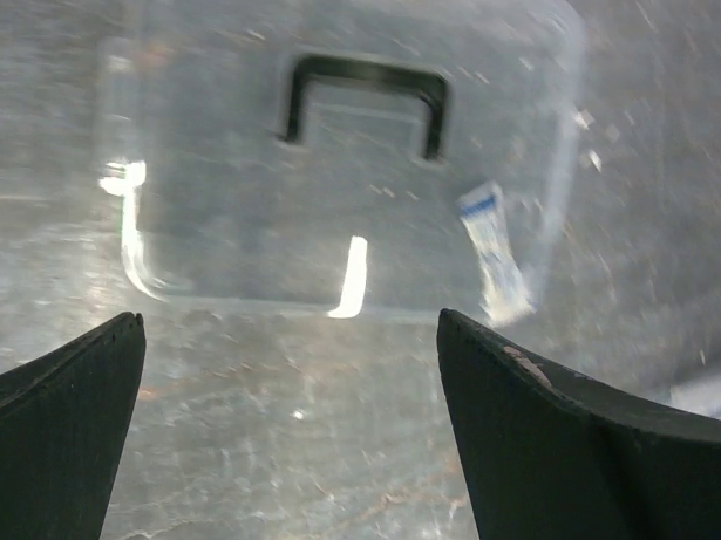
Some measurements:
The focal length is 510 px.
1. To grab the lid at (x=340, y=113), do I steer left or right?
Right.
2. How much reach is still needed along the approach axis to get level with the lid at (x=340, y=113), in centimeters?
13.9 centimeters.
